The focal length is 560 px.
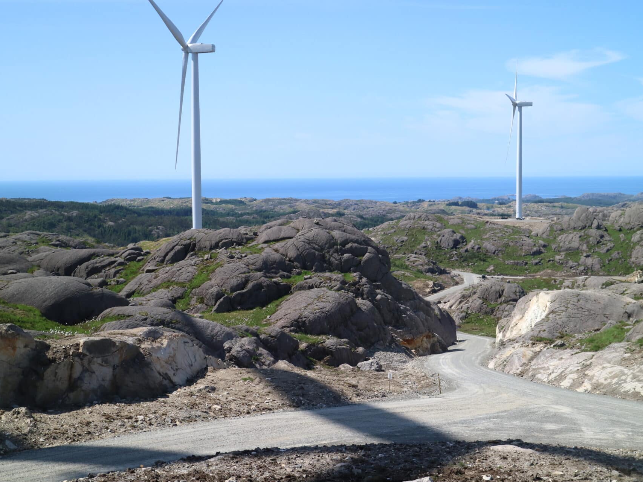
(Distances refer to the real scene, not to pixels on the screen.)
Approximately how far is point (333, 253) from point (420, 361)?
49.7ft

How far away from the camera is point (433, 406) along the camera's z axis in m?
28.8

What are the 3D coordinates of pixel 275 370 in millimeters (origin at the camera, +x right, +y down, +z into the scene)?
(-2753, 7717, 33458)

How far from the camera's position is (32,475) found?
17.2m

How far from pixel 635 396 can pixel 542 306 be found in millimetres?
21362

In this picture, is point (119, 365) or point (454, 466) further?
point (119, 365)

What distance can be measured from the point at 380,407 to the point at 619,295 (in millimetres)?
31207

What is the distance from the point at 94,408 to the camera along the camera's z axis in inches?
936

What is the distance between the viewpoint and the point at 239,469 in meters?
16.8

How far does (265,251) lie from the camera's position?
57952 mm

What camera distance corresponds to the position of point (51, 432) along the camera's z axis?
2092 centimetres

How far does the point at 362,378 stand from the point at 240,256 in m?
25.3

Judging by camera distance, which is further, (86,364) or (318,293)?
(318,293)

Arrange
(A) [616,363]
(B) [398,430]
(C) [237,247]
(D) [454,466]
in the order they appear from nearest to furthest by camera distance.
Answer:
(D) [454,466] → (B) [398,430] → (A) [616,363] → (C) [237,247]

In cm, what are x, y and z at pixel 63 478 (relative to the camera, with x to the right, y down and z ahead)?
(-776, 715, 1700)

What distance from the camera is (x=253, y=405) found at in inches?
1060

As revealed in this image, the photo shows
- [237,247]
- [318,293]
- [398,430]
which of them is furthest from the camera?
[237,247]

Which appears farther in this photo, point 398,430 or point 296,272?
point 296,272

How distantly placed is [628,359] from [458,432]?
15.3 meters

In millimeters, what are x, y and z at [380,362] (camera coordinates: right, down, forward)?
(4602, 9431, 43745)

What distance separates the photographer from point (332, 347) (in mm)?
41931

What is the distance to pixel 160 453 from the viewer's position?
1960 cm

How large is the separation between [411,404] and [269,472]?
14.4m
